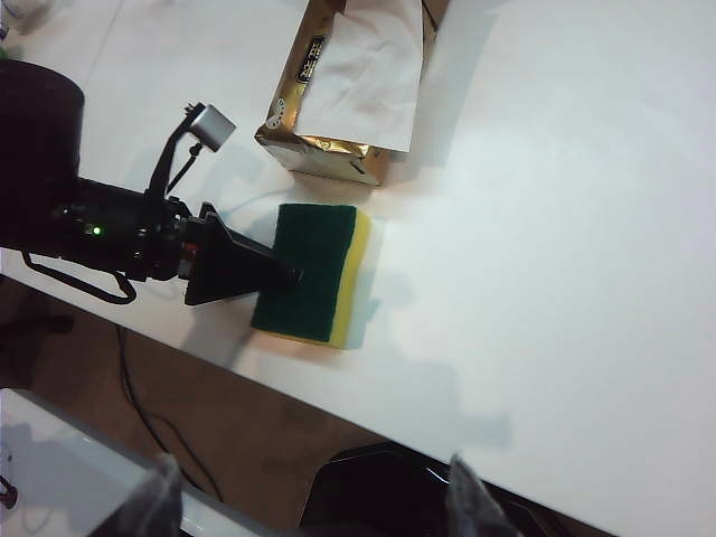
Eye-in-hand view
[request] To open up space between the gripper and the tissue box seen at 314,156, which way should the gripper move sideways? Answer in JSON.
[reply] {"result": "right"}
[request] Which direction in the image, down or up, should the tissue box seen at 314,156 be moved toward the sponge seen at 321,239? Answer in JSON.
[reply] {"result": "down"}
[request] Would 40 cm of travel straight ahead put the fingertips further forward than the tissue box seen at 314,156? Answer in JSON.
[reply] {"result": true}
